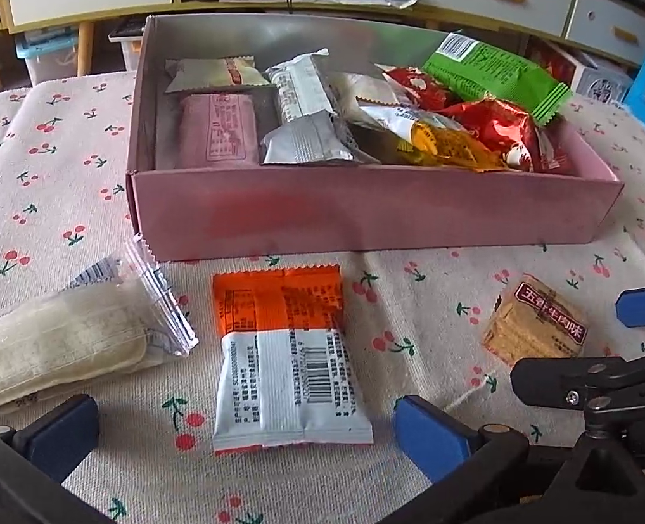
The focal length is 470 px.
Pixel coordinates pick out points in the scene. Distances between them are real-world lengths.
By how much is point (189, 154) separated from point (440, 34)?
24.6 cm

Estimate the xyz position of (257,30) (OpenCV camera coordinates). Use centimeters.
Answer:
(-4.0, -16.4, 30.2)

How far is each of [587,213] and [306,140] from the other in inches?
6.35

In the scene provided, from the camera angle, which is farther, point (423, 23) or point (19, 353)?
point (423, 23)

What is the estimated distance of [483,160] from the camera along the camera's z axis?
195mm

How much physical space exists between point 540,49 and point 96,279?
153.9 cm

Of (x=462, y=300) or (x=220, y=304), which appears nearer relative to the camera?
(x=220, y=304)

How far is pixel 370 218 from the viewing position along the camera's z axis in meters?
0.19

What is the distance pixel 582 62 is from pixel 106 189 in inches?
55.05

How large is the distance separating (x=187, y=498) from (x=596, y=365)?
0.444 ft

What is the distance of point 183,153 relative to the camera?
0.639 feet

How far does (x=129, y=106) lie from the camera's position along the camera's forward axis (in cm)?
27.2

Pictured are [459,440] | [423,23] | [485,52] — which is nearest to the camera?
[459,440]

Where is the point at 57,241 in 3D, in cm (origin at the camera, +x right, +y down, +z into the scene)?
(-11.7, -1.1, 18.6)

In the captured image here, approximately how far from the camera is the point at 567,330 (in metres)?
0.17

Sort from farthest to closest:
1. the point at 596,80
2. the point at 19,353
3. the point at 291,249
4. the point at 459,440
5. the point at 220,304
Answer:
the point at 596,80, the point at 291,249, the point at 220,304, the point at 19,353, the point at 459,440

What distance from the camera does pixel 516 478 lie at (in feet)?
0.27

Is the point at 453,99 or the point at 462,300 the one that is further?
the point at 453,99

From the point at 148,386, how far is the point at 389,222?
0.378 feet

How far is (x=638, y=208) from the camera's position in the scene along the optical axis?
0.29 meters

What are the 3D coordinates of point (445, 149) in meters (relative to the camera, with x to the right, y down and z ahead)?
(0.051, -0.046, 0.185)

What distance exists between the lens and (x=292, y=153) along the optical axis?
6.72 inches

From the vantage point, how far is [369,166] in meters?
0.17
